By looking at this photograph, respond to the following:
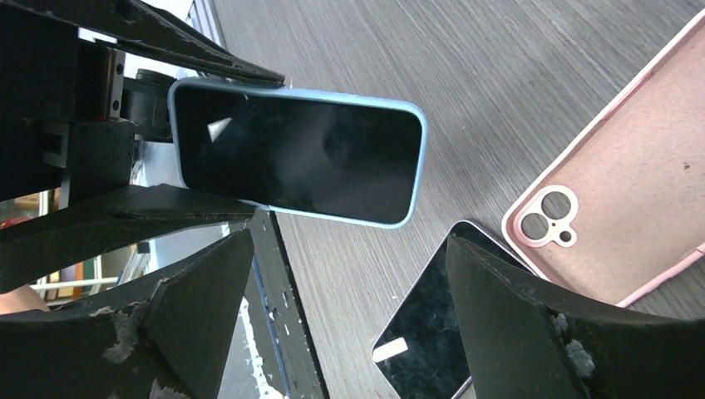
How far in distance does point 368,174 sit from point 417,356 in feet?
0.515

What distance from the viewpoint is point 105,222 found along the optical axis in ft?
0.522

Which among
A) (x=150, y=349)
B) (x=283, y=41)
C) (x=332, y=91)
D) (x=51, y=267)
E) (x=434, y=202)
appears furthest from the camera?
(x=283, y=41)

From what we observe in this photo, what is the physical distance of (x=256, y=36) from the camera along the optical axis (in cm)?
49.3

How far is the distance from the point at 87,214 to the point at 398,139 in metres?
0.148

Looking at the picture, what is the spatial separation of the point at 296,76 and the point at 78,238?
0.314 metres

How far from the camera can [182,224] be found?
186 mm

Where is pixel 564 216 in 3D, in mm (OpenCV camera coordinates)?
(121, 9, 206)

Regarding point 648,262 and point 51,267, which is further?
point 648,262

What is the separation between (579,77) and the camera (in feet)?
0.672

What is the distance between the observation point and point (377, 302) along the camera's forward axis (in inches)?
12.31

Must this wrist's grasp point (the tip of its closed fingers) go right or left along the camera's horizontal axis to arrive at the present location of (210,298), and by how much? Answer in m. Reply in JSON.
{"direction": "left", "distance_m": 0.040}

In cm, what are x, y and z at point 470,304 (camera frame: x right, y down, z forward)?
(3.8, 3.4, 11.7)

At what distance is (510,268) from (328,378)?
0.308 metres

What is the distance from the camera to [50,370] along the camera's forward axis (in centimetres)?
5.5

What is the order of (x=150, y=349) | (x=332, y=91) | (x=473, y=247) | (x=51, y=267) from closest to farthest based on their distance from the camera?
(x=150, y=349), (x=473, y=247), (x=51, y=267), (x=332, y=91)

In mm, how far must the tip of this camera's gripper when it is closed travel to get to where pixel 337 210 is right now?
58

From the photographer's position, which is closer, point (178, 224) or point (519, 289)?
point (519, 289)

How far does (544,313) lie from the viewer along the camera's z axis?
73mm

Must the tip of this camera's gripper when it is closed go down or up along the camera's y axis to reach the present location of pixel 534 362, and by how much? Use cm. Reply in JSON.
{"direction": "down", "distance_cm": 1.8}

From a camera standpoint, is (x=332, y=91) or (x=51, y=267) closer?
(x=51, y=267)

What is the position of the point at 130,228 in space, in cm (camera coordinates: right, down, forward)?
(-10.6, 1.3, 16.9)

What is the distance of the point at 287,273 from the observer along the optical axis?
1.377 ft

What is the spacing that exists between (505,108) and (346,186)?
0.122m

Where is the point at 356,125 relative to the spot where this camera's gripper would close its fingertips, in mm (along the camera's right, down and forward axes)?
(4, -55, 34)

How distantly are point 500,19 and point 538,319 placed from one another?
0.229 meters

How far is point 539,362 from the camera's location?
7.5cm
